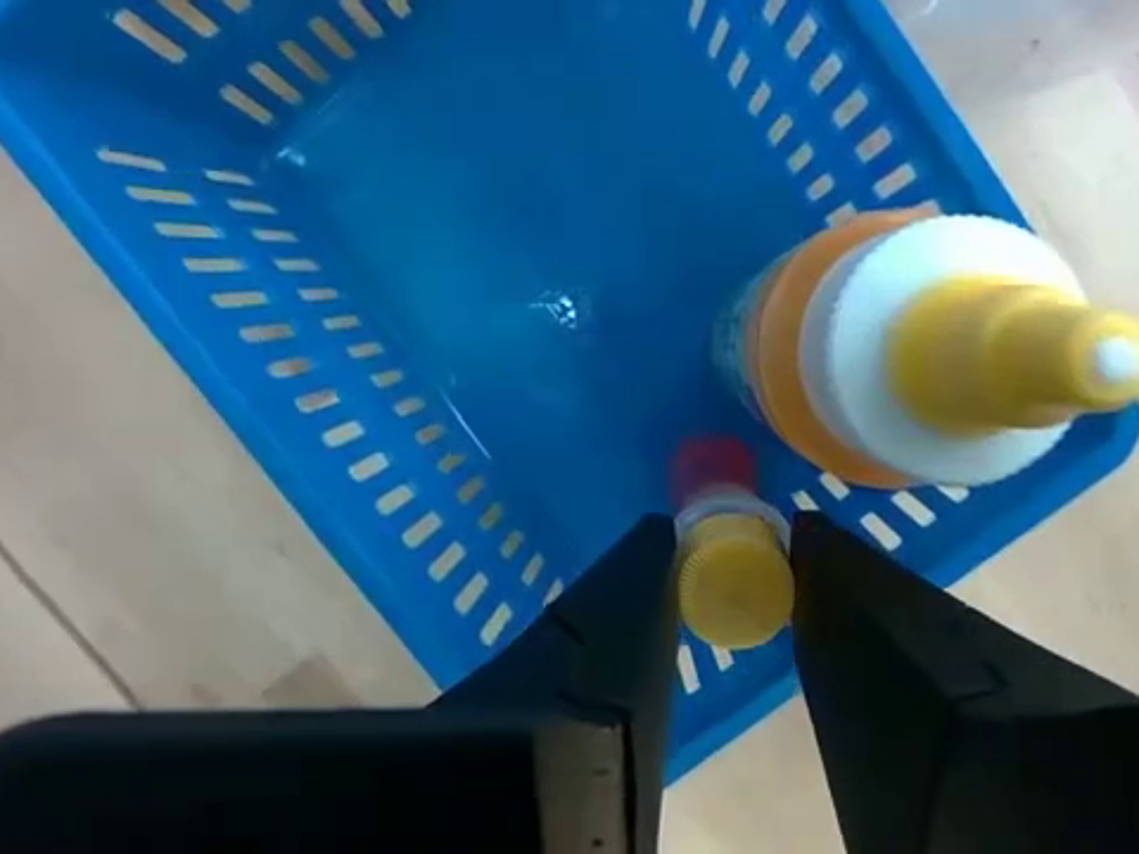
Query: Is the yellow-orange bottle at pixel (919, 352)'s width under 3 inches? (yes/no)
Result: yes
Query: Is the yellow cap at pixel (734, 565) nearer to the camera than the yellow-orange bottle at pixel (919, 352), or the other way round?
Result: the yellow-orange bottle
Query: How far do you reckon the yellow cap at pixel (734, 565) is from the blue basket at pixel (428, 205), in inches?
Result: 4 inches
